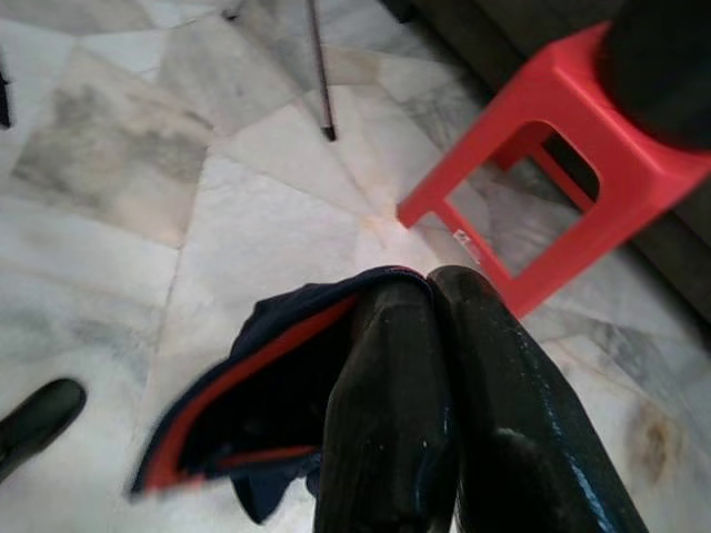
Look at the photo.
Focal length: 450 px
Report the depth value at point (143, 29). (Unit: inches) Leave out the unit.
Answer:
39.4
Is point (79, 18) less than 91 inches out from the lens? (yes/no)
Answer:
Yes
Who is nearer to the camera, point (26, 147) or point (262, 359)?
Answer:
point (262, 359)
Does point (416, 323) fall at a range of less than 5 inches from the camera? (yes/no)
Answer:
Yes
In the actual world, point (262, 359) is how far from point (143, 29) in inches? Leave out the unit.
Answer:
45.1
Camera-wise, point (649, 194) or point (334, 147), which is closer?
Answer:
point (649, 194)
